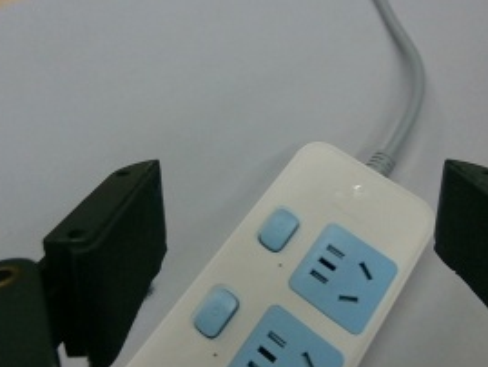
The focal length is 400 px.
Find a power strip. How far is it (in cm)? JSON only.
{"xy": [282, 309], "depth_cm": 15.7}
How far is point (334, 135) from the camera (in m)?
0.231
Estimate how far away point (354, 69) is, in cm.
25.5
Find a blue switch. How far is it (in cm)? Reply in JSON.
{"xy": [218, 307], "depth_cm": 15.8}
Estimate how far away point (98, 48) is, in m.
0.268
